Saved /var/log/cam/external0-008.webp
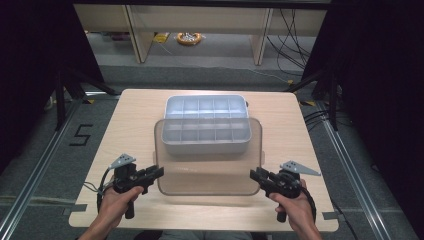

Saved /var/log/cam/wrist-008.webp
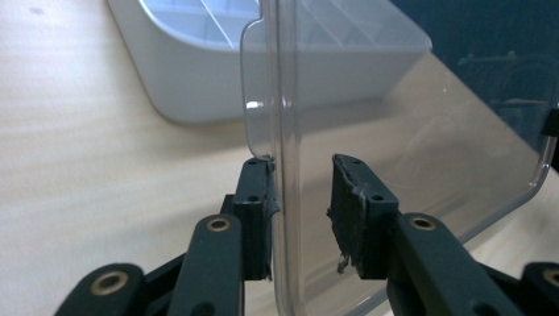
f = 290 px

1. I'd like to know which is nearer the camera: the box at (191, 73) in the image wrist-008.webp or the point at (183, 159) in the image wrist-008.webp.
The box at (191, 73) in the image wrist-008.webp is closest.
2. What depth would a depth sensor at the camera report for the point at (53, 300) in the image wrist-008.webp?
I'd say 13 centimeters.
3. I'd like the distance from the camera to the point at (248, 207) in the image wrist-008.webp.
Roughly 7 centimeters from the viewpoint.
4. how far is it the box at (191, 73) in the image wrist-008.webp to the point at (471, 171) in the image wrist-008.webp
Straight line: 24 centimeters.
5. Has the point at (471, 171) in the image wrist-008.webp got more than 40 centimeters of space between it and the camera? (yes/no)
No
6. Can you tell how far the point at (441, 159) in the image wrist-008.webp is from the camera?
That's 23 centimeters.
